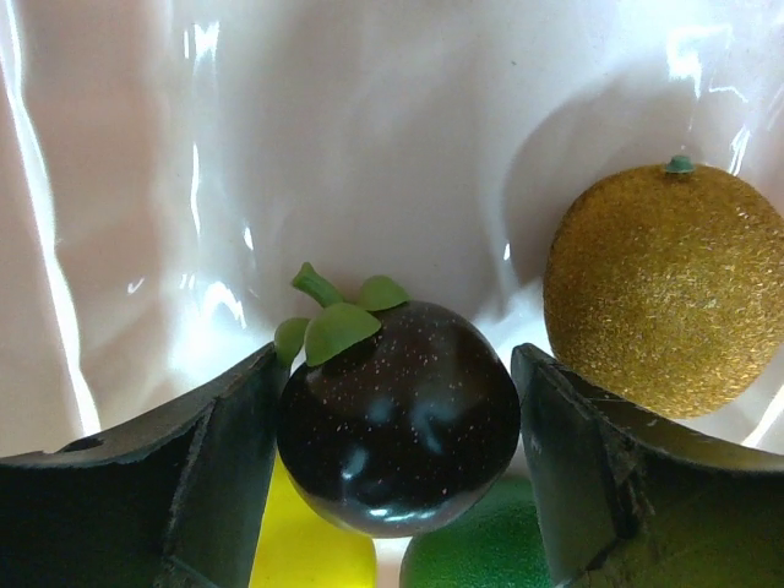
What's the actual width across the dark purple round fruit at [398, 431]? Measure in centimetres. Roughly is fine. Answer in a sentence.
Measured across, the dark purple round fruit at [398, 431] comes to 6 centimetres.
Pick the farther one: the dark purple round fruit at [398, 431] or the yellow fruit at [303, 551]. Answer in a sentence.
Depth comparison of the dark purple round fruit at [398, 431] and the yellow fruit at [303, 551]: the farther is the yellow fruit.
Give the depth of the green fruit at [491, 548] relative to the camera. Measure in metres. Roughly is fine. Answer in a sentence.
The z-distance from the camera to the green fruit at [491, 548] is 0.17 metres.
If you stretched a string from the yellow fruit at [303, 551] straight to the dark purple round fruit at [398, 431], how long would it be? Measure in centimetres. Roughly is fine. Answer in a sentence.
The vector from the yellow fruit at [303, 551] to the dark purple round fruit at [398, 431] has a length of 8 centimetres.
